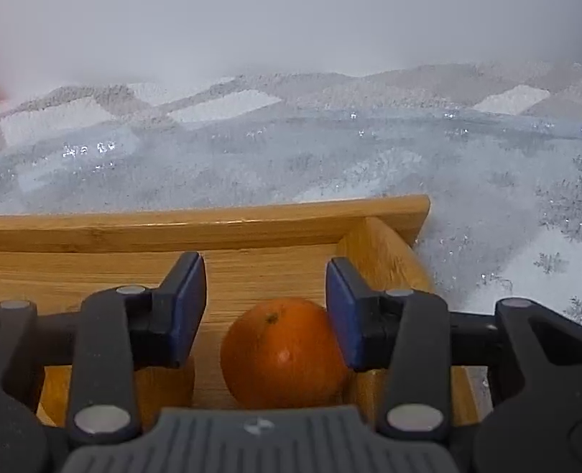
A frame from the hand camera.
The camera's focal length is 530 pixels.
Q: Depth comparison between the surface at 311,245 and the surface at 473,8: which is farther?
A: The surface at 473,8
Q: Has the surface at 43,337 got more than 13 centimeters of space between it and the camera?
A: No
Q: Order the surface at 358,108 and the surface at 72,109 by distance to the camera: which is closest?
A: The surface at 358,108
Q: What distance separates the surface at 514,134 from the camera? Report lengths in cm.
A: 33.4 centimeters
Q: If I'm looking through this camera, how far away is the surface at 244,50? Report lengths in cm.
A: 50.7 centimeters
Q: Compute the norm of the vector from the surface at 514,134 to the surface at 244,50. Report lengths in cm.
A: 28.8 centimeters
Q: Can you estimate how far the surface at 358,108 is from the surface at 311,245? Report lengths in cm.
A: 17.4 centimeters
